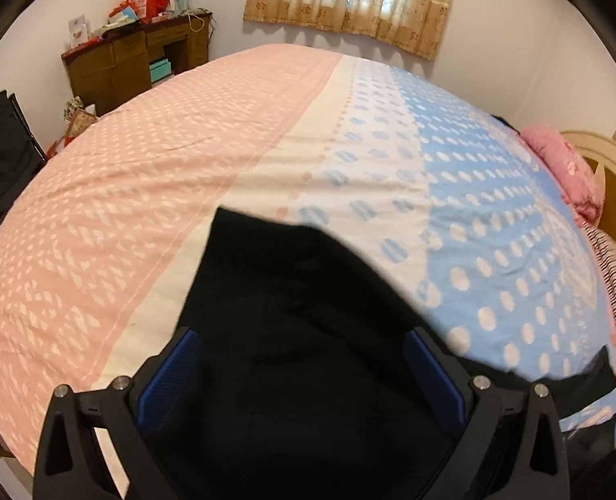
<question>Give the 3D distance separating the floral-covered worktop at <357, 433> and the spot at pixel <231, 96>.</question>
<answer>No floral-covered worktop in view, so I can't say.</answer>
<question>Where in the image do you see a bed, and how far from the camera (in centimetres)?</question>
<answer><185, 165>, 24.6 centimetres</answer>
